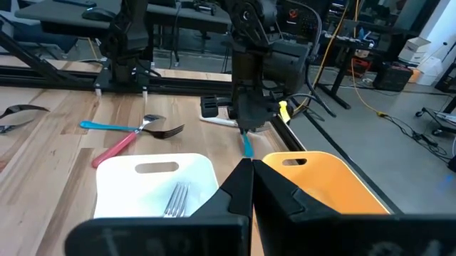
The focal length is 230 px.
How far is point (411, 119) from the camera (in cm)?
312.0
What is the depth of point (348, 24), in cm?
264.7
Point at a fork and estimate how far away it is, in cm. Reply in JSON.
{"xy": [174, 210], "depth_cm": 31.1}
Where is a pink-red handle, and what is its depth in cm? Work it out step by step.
Pixel: (116, 148)
Edge pixels: (92, 166), (136, 134)
Apparent size = √((136 - 92)² + (166 - 134)²) = 54 px
Actual size ≈ 9.7 cm
Distance = focal length × actual size / apparent size = 230 × 9.7 / 54 = 41.3 cm
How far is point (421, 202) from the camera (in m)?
1.773
